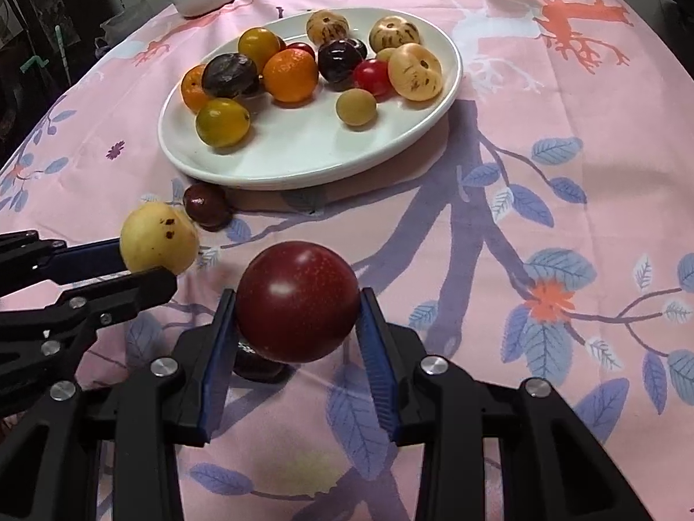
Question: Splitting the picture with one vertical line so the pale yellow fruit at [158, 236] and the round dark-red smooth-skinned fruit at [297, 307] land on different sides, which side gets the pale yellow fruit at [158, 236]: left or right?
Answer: left

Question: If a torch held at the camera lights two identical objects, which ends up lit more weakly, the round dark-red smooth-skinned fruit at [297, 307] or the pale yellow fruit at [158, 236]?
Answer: the pale yellow fruit

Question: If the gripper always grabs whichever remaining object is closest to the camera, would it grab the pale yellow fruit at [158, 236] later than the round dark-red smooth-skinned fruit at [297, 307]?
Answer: yes

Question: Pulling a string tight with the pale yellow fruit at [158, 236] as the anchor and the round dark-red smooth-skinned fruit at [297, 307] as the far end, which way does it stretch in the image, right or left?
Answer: right

